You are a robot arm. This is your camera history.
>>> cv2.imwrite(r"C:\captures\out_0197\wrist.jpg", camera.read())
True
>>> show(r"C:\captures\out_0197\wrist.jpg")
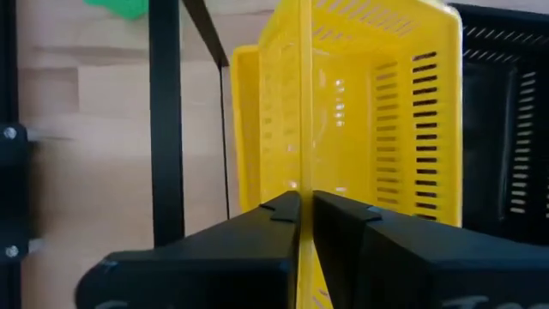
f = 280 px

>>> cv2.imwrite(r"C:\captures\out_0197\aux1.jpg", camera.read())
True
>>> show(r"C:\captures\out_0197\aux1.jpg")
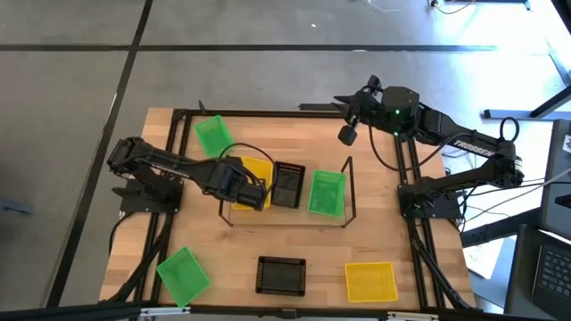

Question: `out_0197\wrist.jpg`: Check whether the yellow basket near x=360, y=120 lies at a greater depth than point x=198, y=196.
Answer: no

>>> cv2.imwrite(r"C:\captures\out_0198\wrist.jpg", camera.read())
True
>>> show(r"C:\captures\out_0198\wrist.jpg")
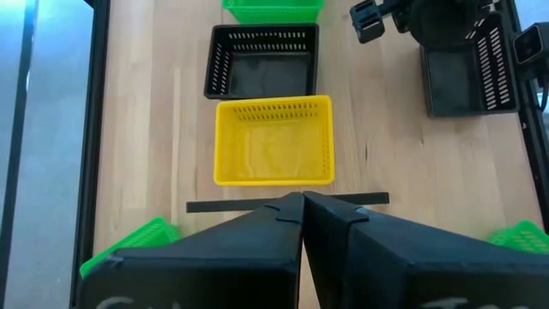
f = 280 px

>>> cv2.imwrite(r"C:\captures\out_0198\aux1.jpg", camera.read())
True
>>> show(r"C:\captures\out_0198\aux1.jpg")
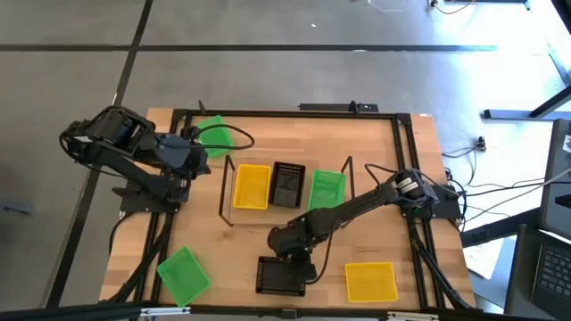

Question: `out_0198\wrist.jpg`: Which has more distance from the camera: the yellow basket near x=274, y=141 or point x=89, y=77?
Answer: point x=89, y=77

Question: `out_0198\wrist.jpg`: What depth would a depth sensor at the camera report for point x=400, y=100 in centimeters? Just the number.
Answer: 44.4

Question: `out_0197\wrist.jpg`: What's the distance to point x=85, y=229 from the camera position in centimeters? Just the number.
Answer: 26.9

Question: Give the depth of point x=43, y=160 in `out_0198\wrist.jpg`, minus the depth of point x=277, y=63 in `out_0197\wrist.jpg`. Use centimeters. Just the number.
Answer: 131.3

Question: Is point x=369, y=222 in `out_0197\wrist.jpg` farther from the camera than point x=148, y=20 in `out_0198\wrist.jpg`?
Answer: no

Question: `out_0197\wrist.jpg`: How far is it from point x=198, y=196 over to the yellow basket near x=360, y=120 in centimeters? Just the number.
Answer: 16.7

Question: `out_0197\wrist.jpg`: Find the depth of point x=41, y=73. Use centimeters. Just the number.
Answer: 27.6

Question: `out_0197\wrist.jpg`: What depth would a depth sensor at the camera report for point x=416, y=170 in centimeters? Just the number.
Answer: 18.2

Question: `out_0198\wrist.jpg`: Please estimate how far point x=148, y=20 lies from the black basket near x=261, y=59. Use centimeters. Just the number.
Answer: 27.5

